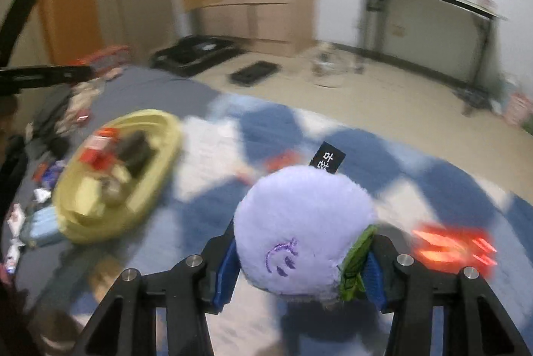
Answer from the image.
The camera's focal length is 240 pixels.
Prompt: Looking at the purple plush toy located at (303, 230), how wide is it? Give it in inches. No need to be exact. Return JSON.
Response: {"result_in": 2}

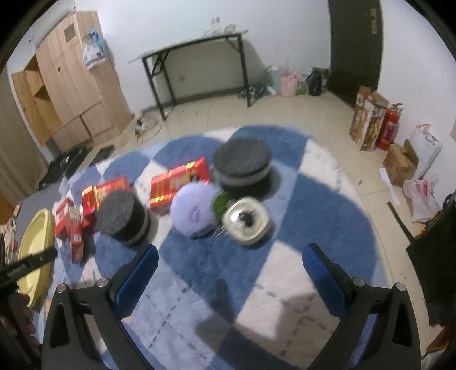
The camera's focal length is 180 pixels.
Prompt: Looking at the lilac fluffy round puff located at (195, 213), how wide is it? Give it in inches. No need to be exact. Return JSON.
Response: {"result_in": 2}

